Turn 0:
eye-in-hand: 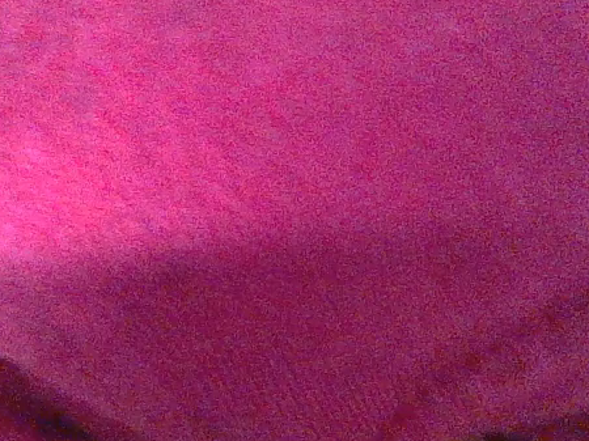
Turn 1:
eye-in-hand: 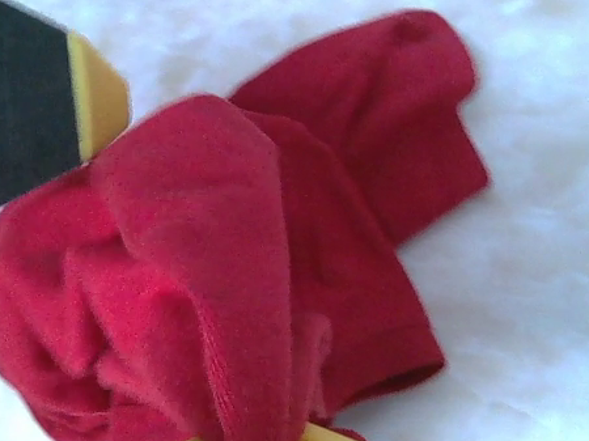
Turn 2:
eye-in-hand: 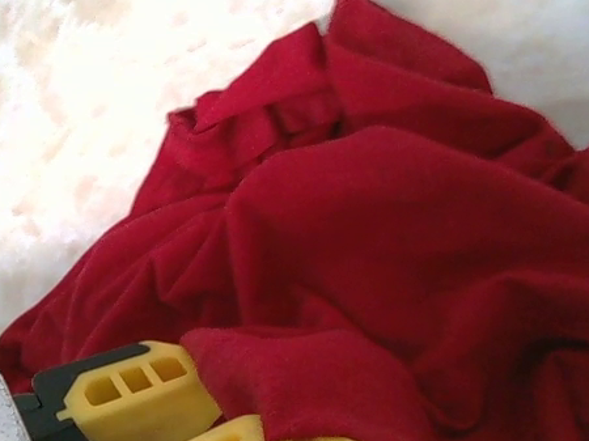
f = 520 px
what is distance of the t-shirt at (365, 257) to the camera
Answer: 21.6 cm.
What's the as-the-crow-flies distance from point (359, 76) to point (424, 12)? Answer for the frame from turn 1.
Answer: 7.7 cm.
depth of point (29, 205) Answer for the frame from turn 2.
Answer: 43.2 cm.
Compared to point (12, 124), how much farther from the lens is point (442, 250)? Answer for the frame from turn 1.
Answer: 16.3 cm.
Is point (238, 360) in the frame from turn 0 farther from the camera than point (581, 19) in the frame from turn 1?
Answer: Nope.
